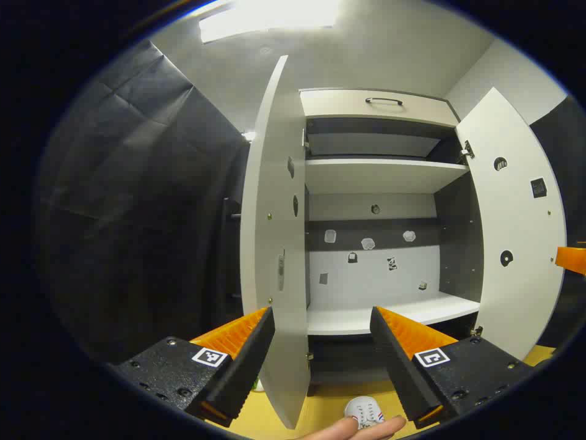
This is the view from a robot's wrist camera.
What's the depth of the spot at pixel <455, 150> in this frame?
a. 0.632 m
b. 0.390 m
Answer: b
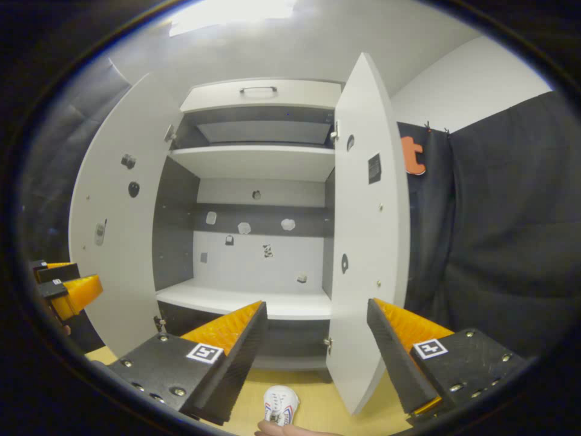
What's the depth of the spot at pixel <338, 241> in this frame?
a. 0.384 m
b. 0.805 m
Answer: a
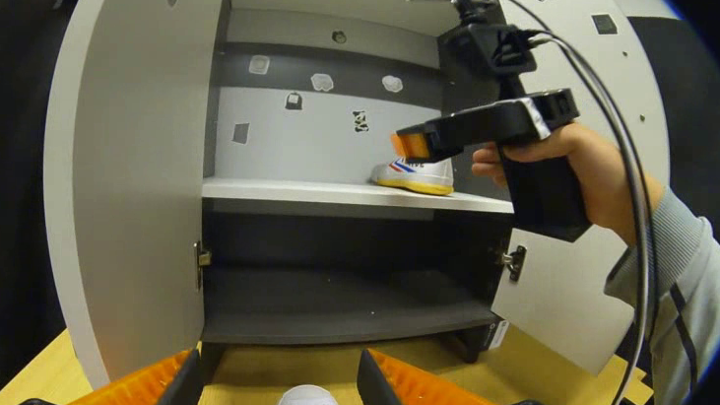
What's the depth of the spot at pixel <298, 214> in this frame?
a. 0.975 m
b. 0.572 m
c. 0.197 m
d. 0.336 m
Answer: b
